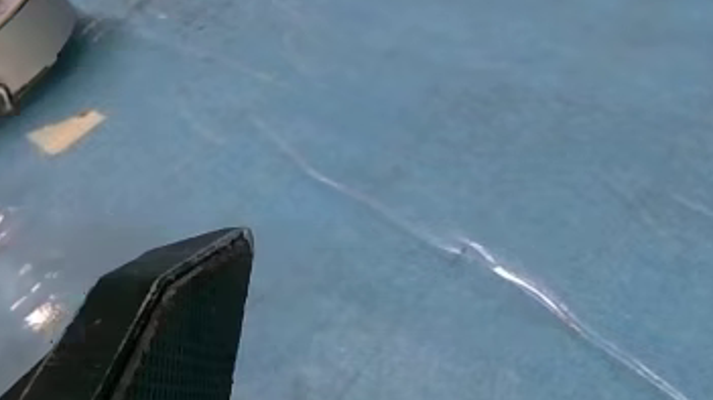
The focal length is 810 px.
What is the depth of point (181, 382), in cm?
7.7
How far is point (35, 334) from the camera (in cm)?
24.2
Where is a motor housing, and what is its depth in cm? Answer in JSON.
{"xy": [21, 49], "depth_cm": 34.0}
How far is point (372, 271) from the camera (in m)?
0.220
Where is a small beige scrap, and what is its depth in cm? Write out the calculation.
Location: (63, 124)
Endpoints: (37, 147), (102, 114)
Size in pixels = √((102 - 37)² + (147 - 114)²) = 73 px
Physical size ≈ 2.9 cm
Depth = focal length × physical size / size in pixels = 810 × 2.9 / 73 = 32.2 cm
